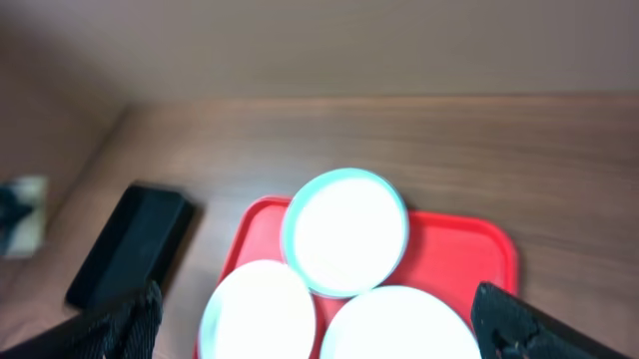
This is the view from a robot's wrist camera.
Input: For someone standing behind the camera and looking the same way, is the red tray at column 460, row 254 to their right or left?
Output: Right
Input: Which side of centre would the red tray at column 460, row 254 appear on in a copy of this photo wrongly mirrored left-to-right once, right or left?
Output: Left
